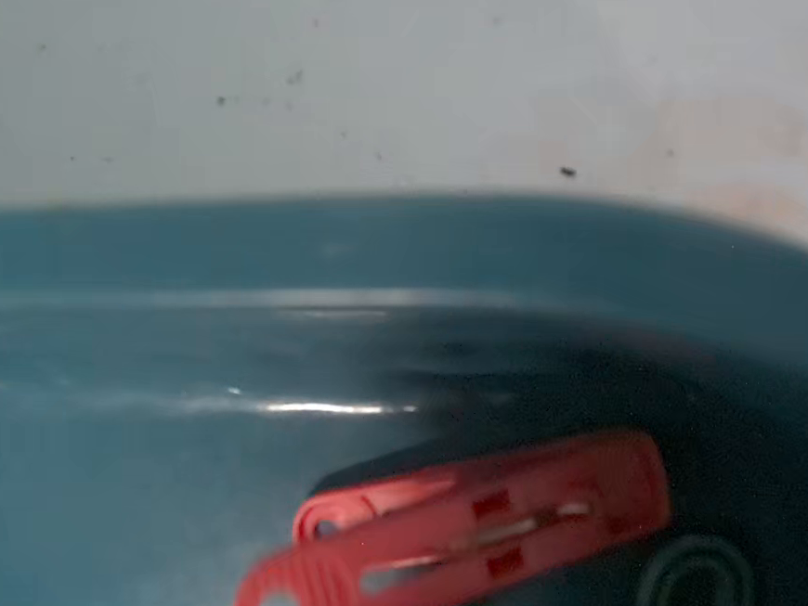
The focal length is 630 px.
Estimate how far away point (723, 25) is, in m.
0.093
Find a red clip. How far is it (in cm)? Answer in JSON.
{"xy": [458, 529], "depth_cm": 9.3}
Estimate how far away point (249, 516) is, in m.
0.105
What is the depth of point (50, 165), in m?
0.112
